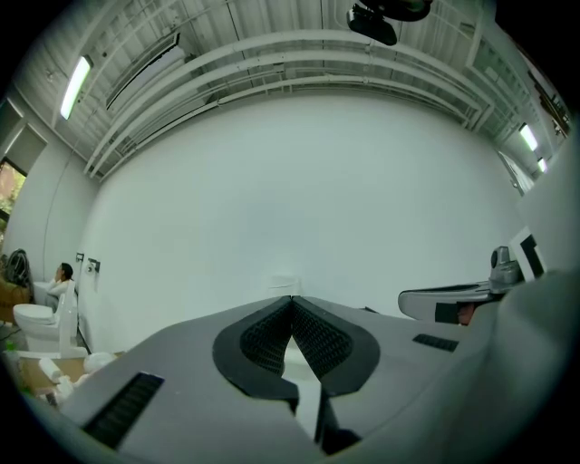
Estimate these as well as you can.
(1) Please tell me the depth of the point at x=218, y=194 as seen from the camera.
Solution: Approximately 58.5 centimetres
(2) Verify: the point at x=187, y=146 has smaller depth from the camera than the point at x=351, y=243. Reply YES or NO.
Solution: NO
(3) How far from the point at x=275, y=259 is the point at x=187, y=146?
Solution: Approximately 116.6 centimetres
(4) So how far away from us is the point at x=275, y=259 in this picture?
Solution: Approximately 43.9 centimetres
(5) Camera-to-point at x=198, y=296 range?
Solution: Approximately 42.6 centimetres
(6) How far does the camera sit from the point at x=348, y=255?
Solution: Approximately 41.3 centimetres
(7) What depth does the camera see the point at x=379, y=265 at?
Solution: Approximately 39.6 centimetres
(8) I want to know how far the point at x=198, y=296 is from the point at x=348, y=255.
Solution: Approximately 55.2 centimetres
